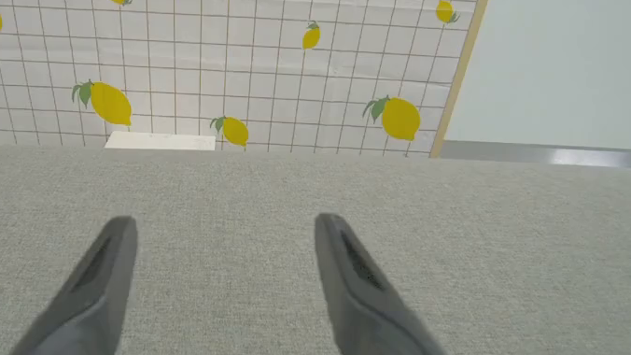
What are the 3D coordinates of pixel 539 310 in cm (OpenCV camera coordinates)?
(12.6, 7.7, 29.1)

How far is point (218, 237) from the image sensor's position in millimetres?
298

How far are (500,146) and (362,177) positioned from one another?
0.97 metres

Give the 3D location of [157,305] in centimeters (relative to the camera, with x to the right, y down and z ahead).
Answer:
(-8.6, 7.0, 23.8)

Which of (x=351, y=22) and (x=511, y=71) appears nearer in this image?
(x=351, y=22)

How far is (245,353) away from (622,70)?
1.28 m

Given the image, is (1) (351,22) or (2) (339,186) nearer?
(2) (339,186)

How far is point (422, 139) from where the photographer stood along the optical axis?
1.01 m

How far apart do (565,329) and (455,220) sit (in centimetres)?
10.4

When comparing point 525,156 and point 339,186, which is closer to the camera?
point 339,186

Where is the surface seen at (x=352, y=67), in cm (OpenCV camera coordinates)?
(6.4, -20.8, 90.5)

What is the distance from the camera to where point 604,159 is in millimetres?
1336

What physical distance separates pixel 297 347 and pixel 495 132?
44.56 inches

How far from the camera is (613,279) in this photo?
1.081 feet

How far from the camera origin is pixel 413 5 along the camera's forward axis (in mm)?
870

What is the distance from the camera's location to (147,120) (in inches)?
34.81

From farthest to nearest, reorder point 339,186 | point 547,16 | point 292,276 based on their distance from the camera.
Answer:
point 547,16 > point 339,186 > point 292,276

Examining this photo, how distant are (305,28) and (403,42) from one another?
18.3cm

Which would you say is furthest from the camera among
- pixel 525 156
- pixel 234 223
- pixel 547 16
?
pixel 525 156

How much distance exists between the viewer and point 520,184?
443mm

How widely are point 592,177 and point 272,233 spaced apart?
0.33 metres

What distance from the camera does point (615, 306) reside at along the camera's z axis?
0.31 metres

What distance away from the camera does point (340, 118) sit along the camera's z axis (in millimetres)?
956
